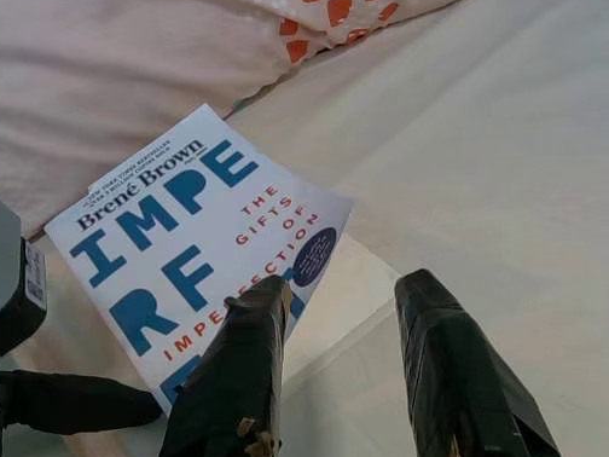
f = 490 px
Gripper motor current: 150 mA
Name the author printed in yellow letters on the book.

The author's name is printed in dark letters, not yellow, and it reads Brené Brown.

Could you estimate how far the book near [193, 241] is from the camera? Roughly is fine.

That's 29 centimeters.

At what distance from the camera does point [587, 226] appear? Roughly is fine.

It's roughly 31 centimeters from the lens.

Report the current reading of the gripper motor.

The gripper motor current is 150 mA.

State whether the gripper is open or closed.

The gripper is open, with a gap between its two fingers.

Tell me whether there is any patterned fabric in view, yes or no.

Yes, there is.

